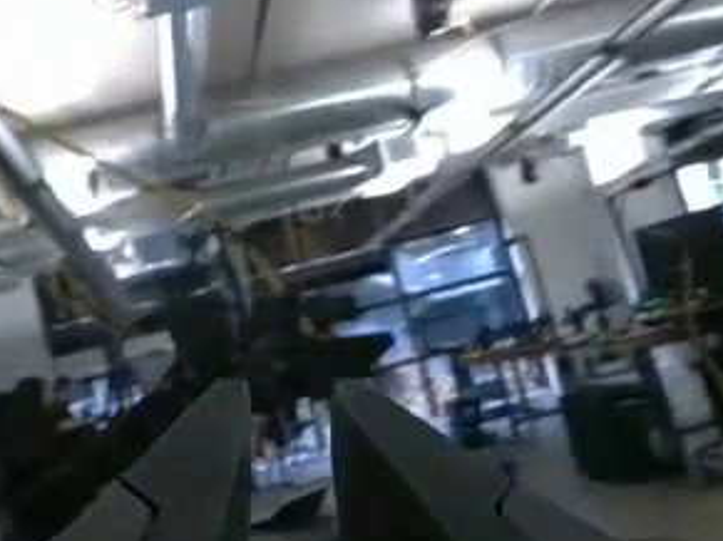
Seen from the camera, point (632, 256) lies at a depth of 5.1 m.
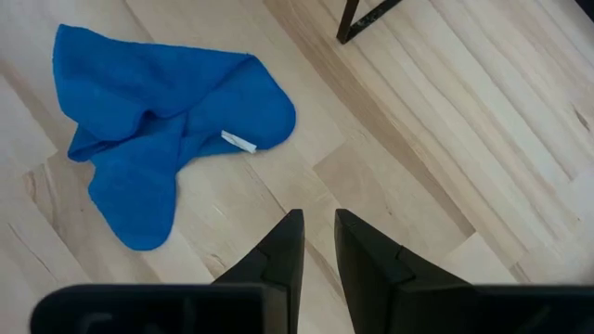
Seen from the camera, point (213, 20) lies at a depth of 0.3 m.
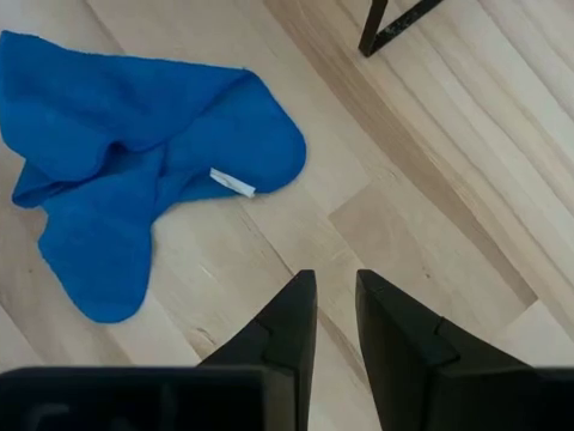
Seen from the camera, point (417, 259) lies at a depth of 0.3 m.
